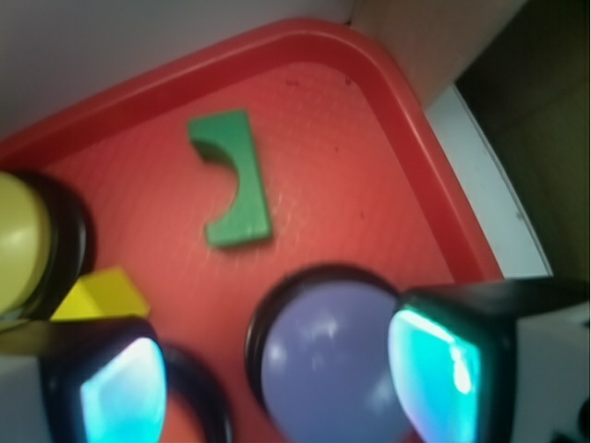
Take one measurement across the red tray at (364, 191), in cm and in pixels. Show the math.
True size ≈ 17.7 cm
Edges: (141, 290), (411, 92)
Apparent size = √((411 − 141)² + (290 − 92)²) = 335 px
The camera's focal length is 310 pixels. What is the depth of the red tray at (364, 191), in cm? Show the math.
Distance from the camera = focal length × true size / apparent size = 310 × 17.7 / 335 = 16.4 cm
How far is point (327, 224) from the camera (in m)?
0.163
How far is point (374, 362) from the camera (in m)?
0.120
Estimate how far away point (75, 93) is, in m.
0.156
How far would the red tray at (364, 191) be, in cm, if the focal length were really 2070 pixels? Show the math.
Distance from the camera = focal length × true size / apparent size = 2070 × 17.7 / 335 = 109.4 cm
